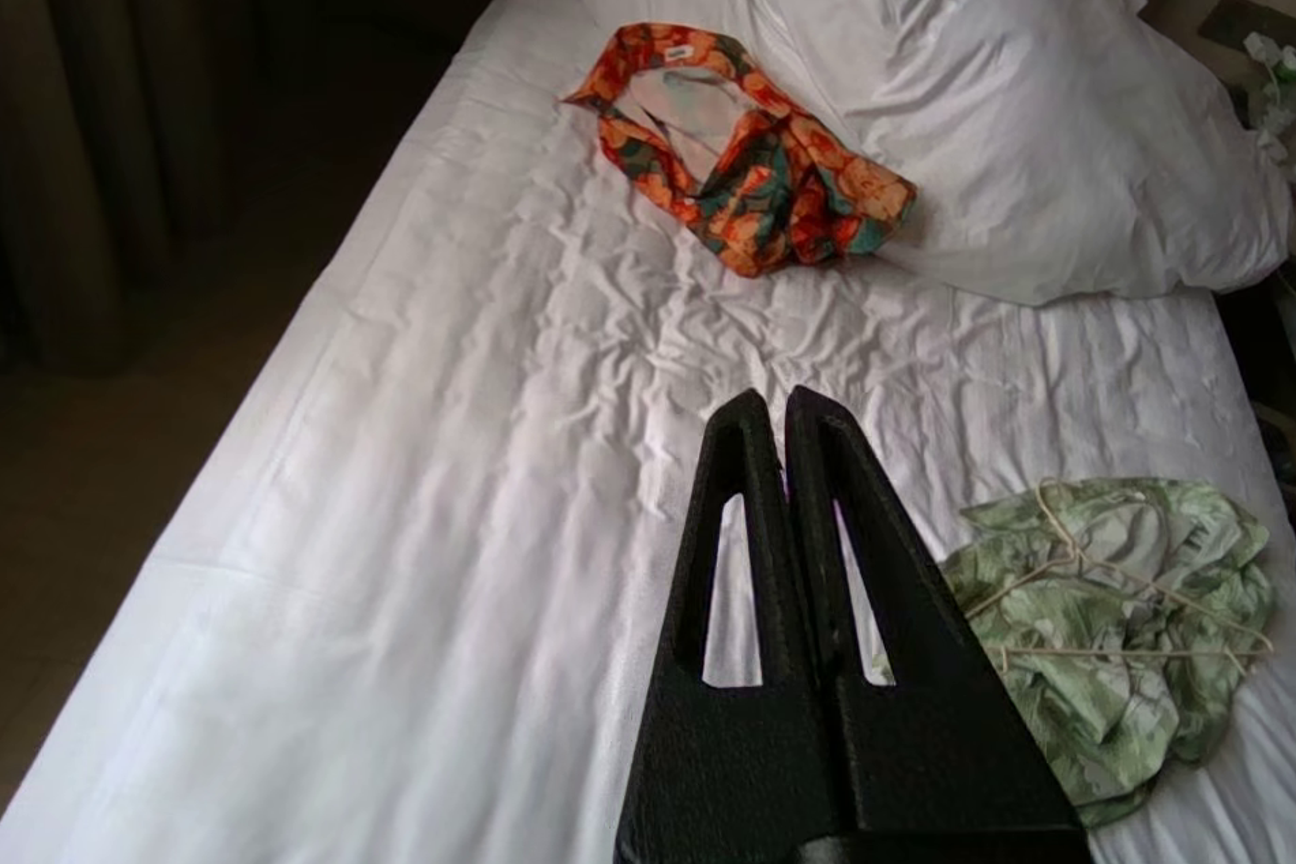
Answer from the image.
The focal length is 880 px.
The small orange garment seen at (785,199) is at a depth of 102.1 cm.
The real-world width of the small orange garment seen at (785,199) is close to 19.9 cm.
